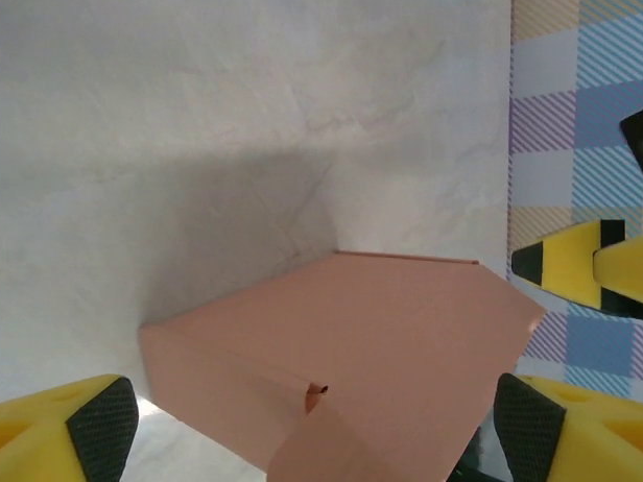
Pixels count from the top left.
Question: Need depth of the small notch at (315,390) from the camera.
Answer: The image puts the small notch at (315,390) at a depth of 0.127 m.

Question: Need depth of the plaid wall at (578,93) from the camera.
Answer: The image puts the plaid wall at (578,93) at a depth of 0.616 m.

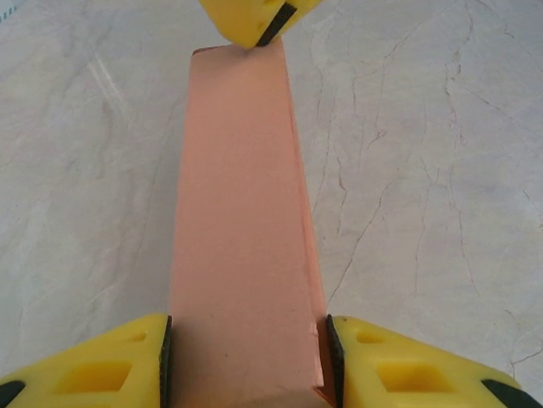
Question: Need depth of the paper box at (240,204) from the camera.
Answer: The image puts the paper box at (240,204) at a depth of 0.113 m.

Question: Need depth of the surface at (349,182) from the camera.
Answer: The image puts the surface at (349,182) at a depth of 0.246 m.

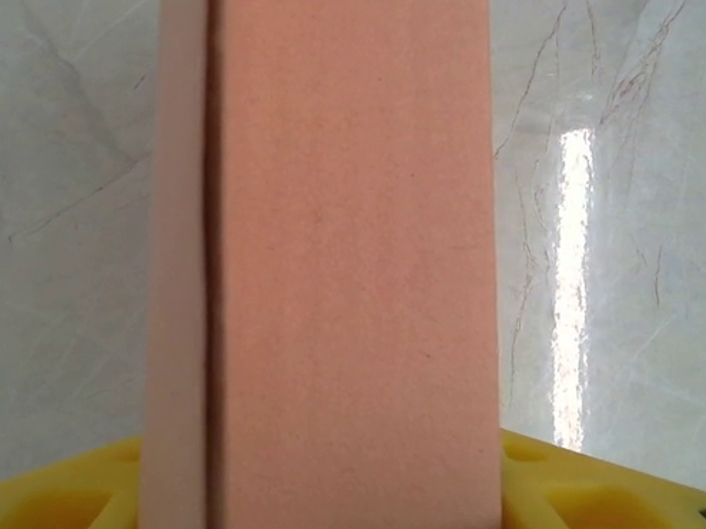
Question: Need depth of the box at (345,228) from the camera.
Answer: The image puts the box at (345,228) at a depth of 0.060 m.

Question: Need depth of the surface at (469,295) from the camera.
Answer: The image puts the surface at (469,295) at a depth of 0.064 m.

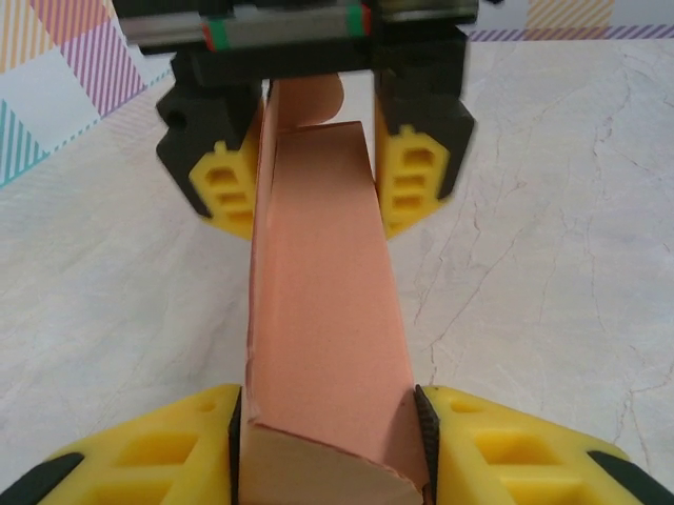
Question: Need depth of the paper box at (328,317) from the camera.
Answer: The image puts the paper box at (328,317) at a depth of 0.103 m.

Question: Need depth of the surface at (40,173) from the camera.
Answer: The image puts the surface at (40,173) at a depth of 0.430 m.

